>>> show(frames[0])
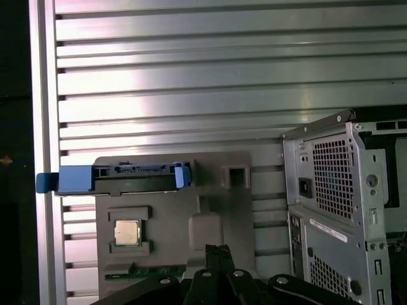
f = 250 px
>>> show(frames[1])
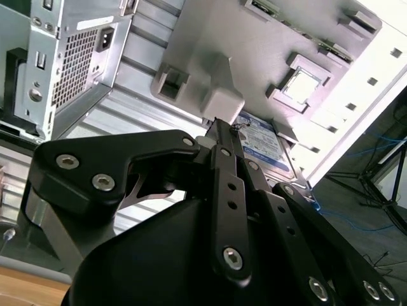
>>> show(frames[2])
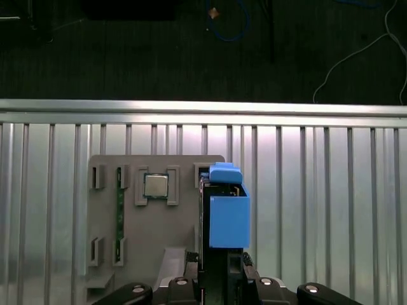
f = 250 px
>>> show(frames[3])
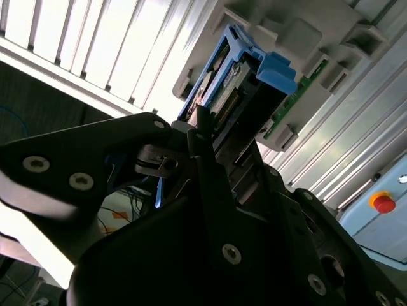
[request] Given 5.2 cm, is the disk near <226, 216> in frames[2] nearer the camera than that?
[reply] no
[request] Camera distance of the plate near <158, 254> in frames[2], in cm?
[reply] around 38.1 cm
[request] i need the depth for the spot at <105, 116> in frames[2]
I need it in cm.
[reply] around 39.1 cm
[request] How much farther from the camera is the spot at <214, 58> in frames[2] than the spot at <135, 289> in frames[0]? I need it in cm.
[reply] 112.4 cm
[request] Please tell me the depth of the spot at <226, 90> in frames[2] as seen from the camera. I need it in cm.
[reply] around 122.2 cm
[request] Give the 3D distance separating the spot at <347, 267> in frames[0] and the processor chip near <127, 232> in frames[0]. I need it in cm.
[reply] around 25.4 cm
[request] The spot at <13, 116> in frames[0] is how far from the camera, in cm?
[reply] around 115.2 cm
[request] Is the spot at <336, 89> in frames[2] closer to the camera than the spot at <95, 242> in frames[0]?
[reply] no
